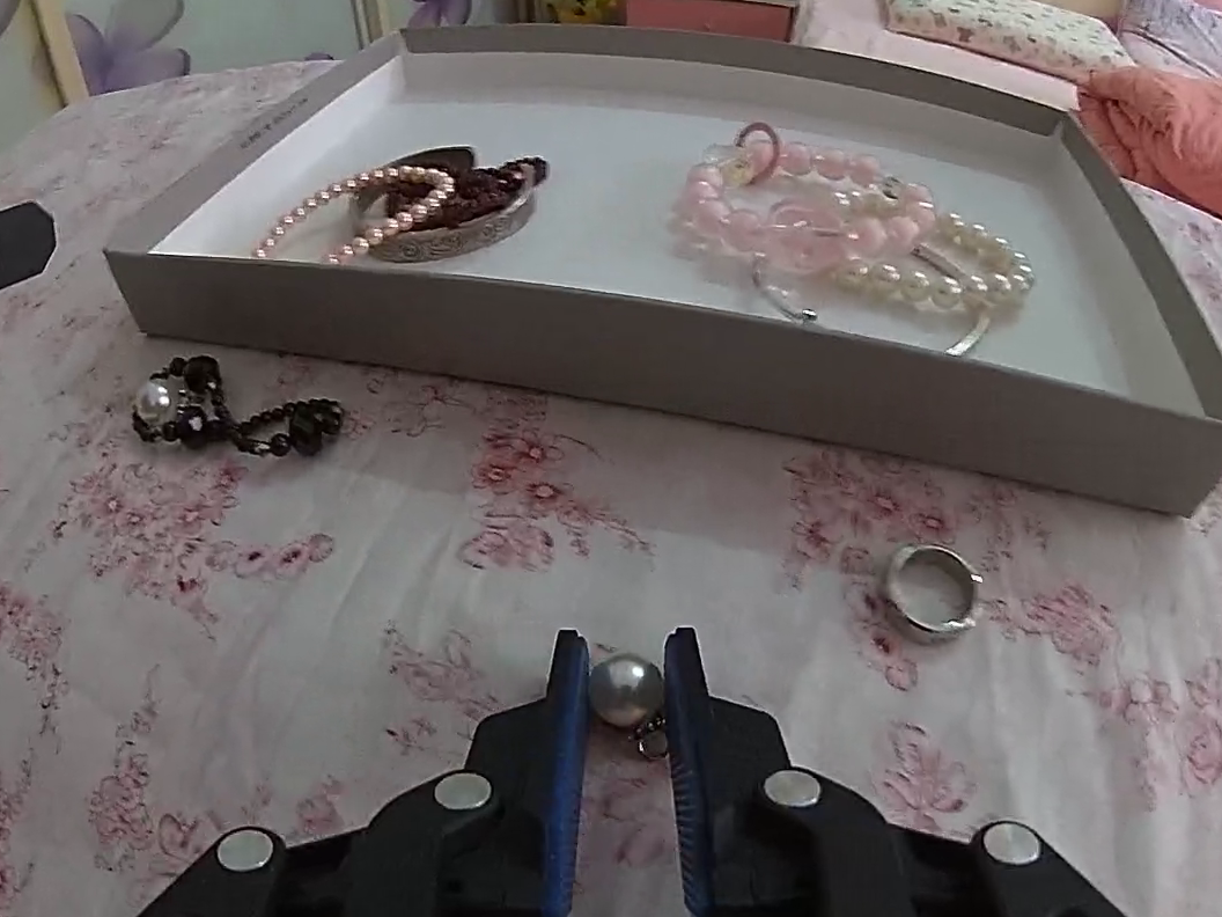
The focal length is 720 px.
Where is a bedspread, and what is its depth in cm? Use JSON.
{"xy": [72, 650], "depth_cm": 12.5}
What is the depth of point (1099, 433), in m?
0.134
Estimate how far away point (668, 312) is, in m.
0.141
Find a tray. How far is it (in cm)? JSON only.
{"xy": [1106, 394], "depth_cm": 12.5}
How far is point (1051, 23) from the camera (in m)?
1.267
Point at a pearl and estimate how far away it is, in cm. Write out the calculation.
Pixel: (625, 686)
Endpoints: (626, 654), (626, 728)
Size in pixels = 728 - 654 = 74 px
Physical size ≈ 1.3 cm
Depth = focal length * physical size / size in pixels = 720 * 1.3 / 74 = 12.6 cm
